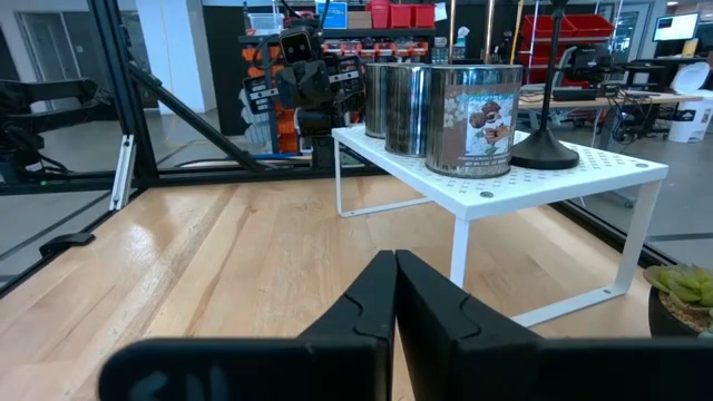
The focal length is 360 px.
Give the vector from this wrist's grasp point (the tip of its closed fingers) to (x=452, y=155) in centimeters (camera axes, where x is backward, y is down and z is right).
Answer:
(-19.4, -6.0, 6.9)

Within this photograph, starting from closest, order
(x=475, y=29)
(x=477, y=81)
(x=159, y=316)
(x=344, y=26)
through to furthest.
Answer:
(x=477, y=81) < (x=159, y=316) < (x=344, y=26) < (x=475, y=29)

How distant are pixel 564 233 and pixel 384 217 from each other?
0.834 ft

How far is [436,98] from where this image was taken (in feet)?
1.001

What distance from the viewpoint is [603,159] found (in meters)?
0.343

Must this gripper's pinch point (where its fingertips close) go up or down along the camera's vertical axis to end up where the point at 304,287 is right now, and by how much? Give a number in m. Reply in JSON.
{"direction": "down", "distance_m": 0.073}

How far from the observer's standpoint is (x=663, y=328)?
28.3cm

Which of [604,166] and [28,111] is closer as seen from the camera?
[604,166]

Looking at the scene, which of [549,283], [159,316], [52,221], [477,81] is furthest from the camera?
[52,221]

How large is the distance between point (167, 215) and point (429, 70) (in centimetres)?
48.5

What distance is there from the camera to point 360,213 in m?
0.581

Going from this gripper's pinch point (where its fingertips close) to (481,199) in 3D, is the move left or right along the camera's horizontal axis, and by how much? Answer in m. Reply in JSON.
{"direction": "right", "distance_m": 0.078}

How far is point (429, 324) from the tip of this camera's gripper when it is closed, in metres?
0.039

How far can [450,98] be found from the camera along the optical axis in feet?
0.945

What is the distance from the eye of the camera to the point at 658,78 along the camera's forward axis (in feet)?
12.502

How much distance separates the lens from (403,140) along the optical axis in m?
0.369

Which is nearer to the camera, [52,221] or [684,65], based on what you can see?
[52,221]

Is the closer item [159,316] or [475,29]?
[159,316]

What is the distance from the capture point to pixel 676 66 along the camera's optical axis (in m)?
3.700

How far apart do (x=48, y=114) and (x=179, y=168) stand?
26.9 cm

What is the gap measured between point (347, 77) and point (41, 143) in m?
0.656

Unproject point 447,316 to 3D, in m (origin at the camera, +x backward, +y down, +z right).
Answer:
(-0.065, 0.020, 0.016)

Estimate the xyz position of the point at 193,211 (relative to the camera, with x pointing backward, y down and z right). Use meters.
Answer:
(-0.610, 0.011, -0.278)

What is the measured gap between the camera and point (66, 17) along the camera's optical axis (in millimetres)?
4283

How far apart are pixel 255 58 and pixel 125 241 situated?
242.0 cm

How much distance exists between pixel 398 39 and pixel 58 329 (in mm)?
2289

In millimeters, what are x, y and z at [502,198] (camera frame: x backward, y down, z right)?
(-259, -4, 104)
